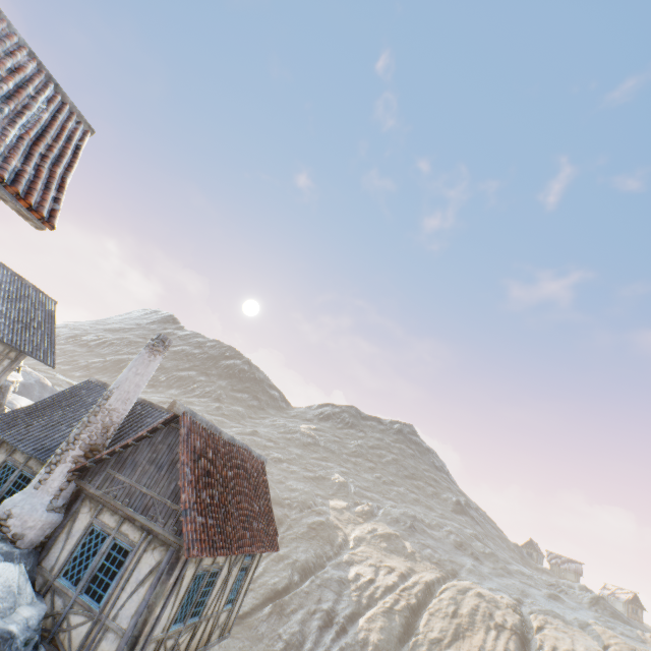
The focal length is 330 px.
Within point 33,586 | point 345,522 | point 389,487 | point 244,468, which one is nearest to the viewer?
point 33,586

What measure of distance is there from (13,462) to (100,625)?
6.80 metres

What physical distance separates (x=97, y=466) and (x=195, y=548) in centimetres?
423

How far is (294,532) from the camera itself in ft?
137

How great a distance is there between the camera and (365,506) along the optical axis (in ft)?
190

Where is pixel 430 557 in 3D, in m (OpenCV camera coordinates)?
(15.19, 33.54, 46.97)

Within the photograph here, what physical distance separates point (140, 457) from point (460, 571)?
178 feet

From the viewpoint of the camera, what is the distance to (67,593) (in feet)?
26.8

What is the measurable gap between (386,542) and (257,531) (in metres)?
43.7

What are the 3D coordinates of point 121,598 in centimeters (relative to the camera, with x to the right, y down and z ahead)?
(-498, 666, 794)

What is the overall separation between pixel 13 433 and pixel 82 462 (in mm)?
4242

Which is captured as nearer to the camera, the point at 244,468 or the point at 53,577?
the point at 53,577

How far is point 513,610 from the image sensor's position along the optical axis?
122 feet

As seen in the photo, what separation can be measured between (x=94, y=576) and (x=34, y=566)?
1767 mm

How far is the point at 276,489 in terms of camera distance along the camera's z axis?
168 ft

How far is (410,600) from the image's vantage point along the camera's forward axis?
34.9m

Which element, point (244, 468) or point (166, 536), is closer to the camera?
point (166, 536)

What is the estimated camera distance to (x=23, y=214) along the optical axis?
4684mm

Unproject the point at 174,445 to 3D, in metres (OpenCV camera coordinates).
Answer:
(-4.50, 3.56, 9.70)

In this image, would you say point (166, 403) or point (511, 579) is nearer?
point (511, 579)

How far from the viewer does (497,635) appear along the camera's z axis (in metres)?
31.6

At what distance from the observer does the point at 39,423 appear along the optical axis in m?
12.0

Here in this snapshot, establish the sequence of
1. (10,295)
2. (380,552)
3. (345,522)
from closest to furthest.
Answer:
(10,295) → (380,552) → (345,522)
